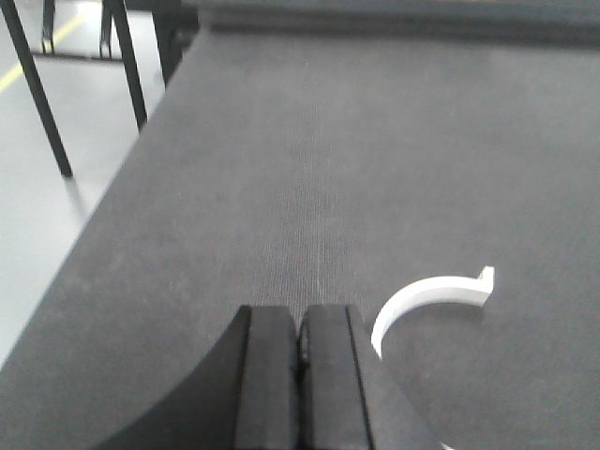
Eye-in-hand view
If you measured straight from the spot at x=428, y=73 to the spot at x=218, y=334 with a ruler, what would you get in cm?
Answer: 56.9
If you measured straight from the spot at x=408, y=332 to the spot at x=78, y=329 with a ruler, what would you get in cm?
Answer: 26.6
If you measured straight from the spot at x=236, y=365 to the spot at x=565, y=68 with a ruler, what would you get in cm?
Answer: 88.5
